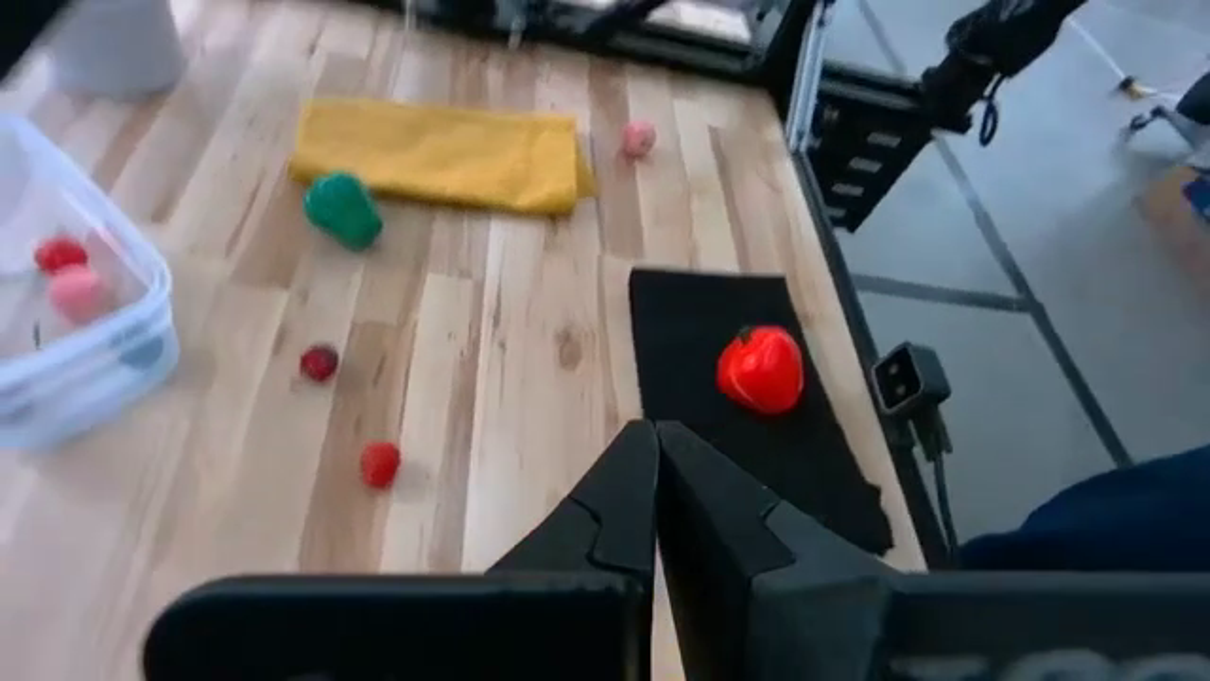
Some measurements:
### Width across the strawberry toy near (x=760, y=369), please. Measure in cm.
About 6.2 cm

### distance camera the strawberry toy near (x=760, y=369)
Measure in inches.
About 16.7 in

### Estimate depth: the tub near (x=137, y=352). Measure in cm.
About 32.0 cm

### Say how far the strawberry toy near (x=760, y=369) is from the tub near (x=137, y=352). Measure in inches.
About 14.6 in

